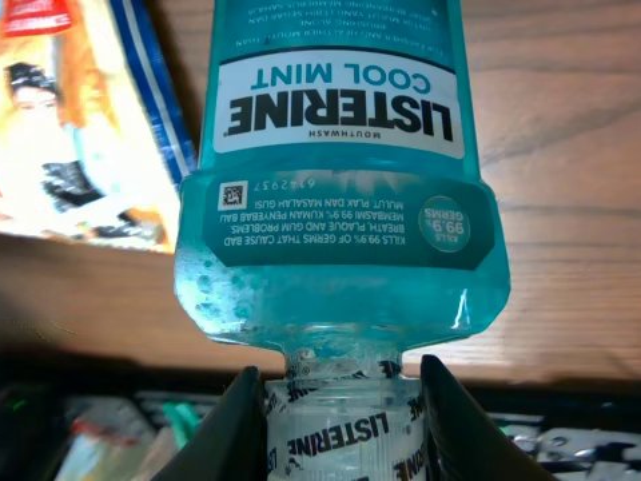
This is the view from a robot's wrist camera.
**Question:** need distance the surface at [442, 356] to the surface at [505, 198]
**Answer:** Around 12.5 centimeters.

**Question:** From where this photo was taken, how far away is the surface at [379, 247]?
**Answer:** Around 7.5 centimeters.

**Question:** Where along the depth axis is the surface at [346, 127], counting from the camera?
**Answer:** Around 7.9 centimeters.

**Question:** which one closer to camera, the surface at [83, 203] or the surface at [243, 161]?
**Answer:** The surface at [243, 161].

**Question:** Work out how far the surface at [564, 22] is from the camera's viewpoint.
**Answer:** Around 15.3 centimeters.

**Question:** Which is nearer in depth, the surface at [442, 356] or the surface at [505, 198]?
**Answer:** The surface at [505, 198].

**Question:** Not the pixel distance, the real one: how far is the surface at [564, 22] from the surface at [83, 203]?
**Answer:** Around 20.4 centimeters.

